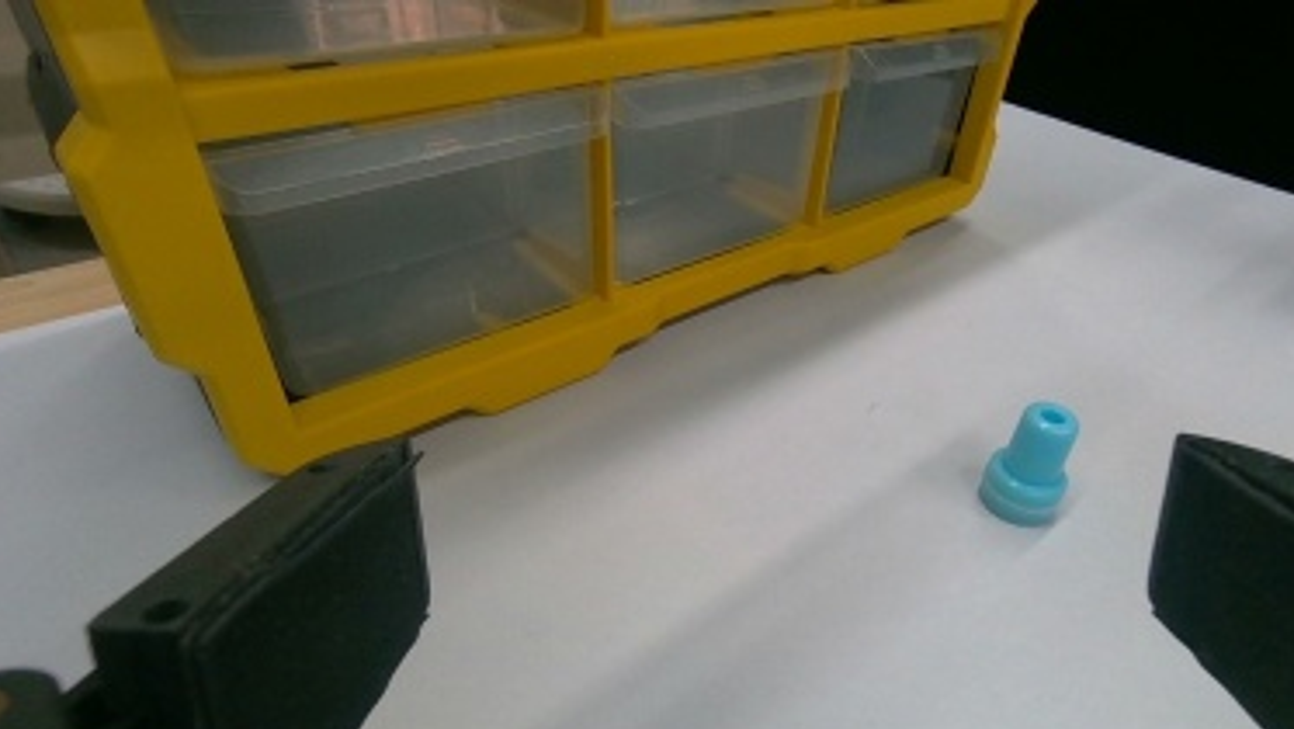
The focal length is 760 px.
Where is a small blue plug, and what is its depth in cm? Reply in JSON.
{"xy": [1028, 466], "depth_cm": 24.2}
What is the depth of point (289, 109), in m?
0.18
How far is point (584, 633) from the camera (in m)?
0.21
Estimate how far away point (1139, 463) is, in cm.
28.2
